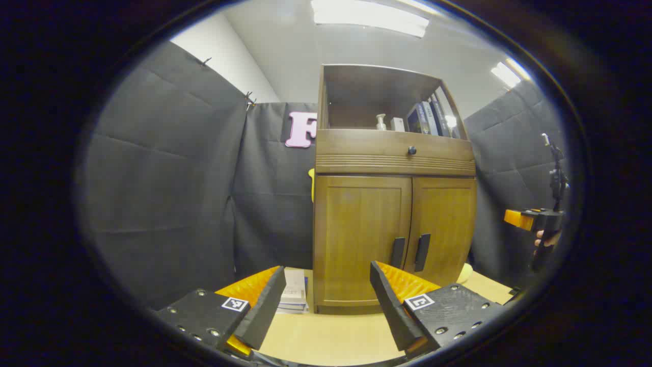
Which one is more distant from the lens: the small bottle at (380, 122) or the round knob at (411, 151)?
the small bottle
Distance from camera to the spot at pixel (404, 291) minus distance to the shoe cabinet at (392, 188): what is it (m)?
-0.375m
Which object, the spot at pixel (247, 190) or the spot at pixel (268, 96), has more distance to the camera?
the spot at pixel (268, 96)
